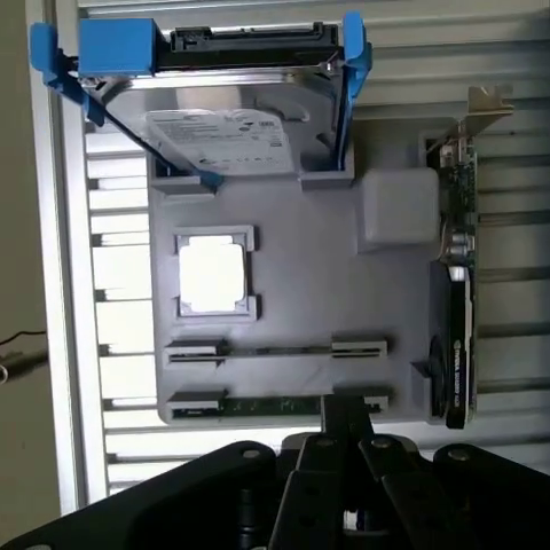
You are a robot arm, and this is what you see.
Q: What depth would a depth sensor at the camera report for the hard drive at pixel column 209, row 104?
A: 18.3 cm
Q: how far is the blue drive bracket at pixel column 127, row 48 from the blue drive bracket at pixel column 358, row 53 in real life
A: 8.0 cm
